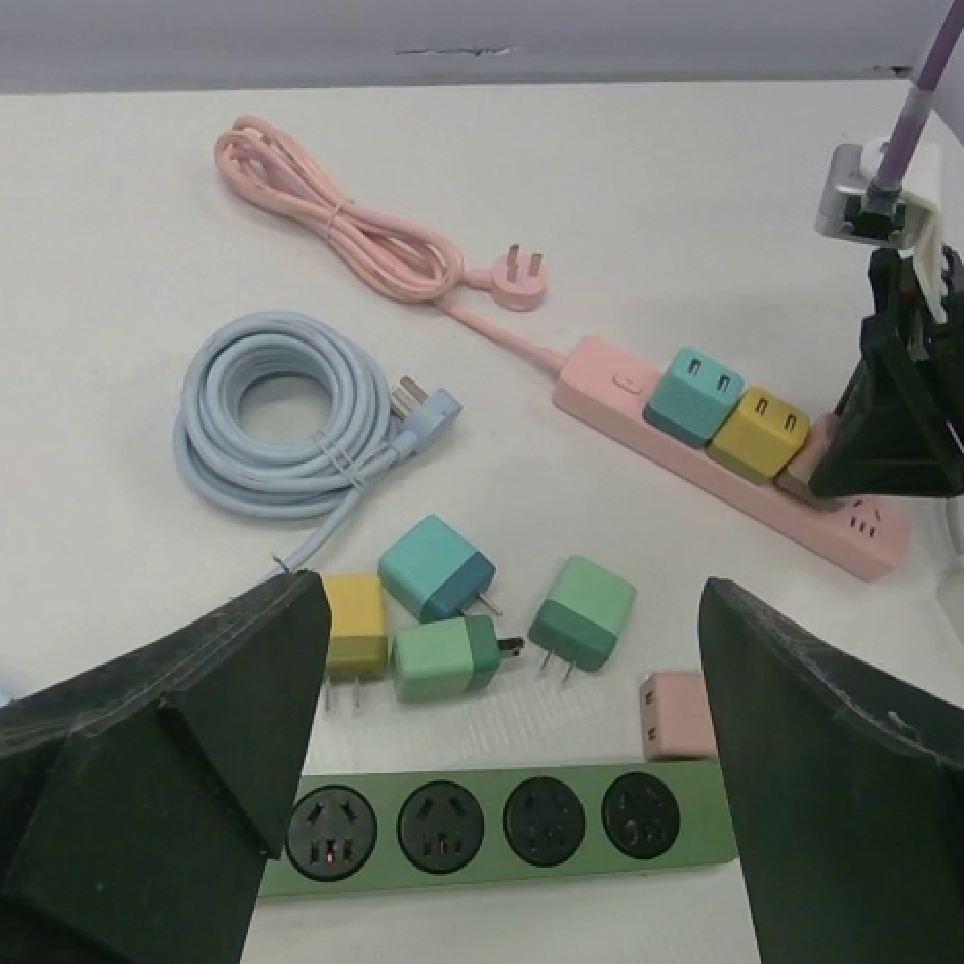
<question>Cropping steadily from the right border, which object starts losing pixels first: the green power strip at (384, 831) or the green plug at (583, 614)?
A) the green plug
B) the green power strip</question>
<answer>A)</answer>
<question>If the wrist camera were rolled a half turn about its viewing axis before the shot, which side of the green plug would the green power strip at (384, 831) appear on, right or left?
A) right
B) left</question>
<answer>A)</answer>
